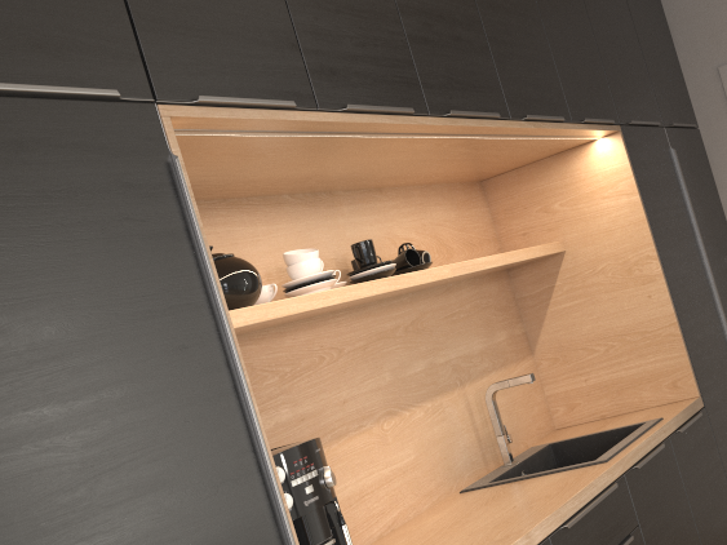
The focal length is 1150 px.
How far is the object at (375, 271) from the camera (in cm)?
331.2
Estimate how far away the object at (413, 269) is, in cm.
357.0
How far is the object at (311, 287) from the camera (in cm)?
298.7
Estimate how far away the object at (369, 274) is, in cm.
331.1
